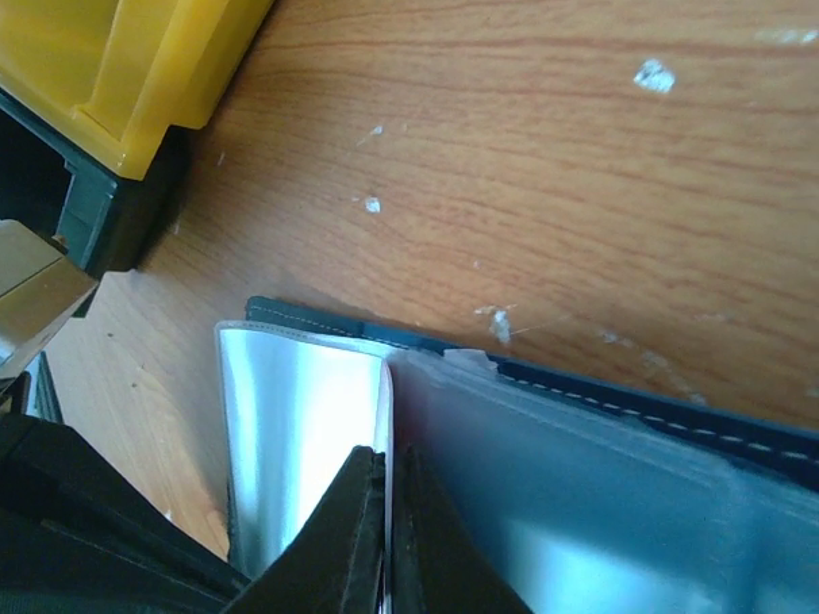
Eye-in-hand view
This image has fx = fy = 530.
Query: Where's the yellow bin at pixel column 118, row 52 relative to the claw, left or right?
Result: left
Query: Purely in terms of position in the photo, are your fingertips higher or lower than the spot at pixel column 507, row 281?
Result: lower
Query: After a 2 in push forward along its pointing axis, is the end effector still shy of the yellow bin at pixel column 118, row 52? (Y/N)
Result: Y
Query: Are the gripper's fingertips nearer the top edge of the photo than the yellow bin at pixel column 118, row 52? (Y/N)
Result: N
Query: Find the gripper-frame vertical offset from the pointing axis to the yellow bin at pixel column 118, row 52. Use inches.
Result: 2.4 in up
